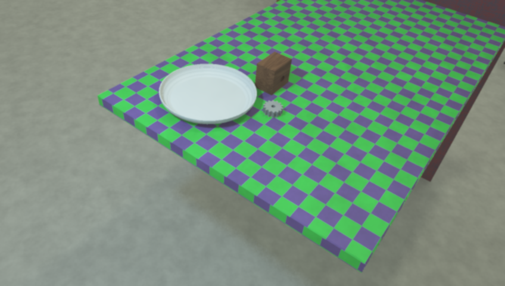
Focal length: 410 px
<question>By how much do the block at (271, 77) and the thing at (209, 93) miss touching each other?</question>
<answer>About 13 millimetres.</answer>
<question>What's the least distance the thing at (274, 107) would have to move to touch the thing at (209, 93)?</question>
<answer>About 20 millimetres.</answer>
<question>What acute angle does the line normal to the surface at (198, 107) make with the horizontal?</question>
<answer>About 90 deg.</answer>
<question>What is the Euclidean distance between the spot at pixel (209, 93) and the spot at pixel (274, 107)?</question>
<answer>About 158 millimetres.</answer>
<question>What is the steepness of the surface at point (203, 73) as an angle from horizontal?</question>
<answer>About 30 deg.</answer>
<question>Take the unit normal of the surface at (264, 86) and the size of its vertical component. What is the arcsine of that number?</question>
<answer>About 0 deg.</answer>
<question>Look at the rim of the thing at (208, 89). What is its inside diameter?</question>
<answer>About 213 millimetres.</answer>
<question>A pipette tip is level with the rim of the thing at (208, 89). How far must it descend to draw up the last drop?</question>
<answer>About 22 millimetres.</answer>
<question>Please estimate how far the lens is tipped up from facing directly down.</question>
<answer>About 48 deg.</answer>
